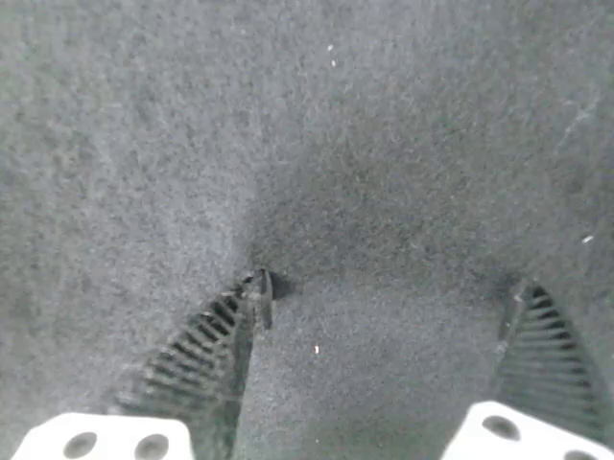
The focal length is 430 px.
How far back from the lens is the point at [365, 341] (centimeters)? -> ~12.9 cm
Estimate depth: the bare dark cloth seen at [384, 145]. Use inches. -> ~4.2 in
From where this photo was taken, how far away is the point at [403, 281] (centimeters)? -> ~12.2 cm
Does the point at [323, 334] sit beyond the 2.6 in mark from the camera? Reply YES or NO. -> YES
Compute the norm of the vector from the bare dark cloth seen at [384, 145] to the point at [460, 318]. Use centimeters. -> ~5.7 cm
